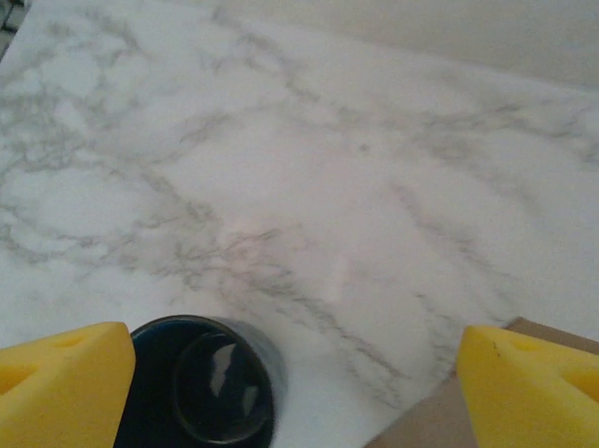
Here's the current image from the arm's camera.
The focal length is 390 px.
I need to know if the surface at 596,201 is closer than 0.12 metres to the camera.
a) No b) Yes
a
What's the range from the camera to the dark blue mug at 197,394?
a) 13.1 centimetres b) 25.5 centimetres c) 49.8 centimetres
b
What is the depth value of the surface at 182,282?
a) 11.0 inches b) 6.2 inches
a
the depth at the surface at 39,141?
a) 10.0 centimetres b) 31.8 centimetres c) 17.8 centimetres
b
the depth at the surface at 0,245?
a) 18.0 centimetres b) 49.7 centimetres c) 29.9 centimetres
c
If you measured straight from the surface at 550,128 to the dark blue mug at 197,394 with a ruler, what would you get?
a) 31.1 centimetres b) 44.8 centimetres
a
